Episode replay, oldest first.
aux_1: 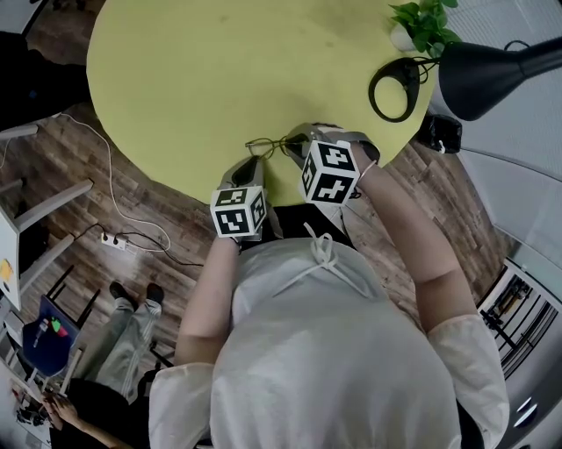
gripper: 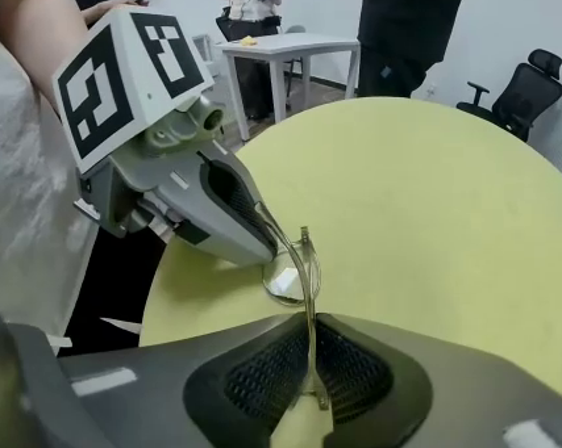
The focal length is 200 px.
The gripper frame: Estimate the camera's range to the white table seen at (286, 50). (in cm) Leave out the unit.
78.3
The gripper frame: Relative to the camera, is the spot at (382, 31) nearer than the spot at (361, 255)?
no
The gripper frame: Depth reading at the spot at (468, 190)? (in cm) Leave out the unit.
22.0
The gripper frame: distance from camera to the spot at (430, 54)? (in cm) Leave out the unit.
44.7
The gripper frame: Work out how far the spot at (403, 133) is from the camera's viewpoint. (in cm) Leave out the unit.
31.2
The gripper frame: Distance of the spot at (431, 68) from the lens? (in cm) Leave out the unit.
131.9
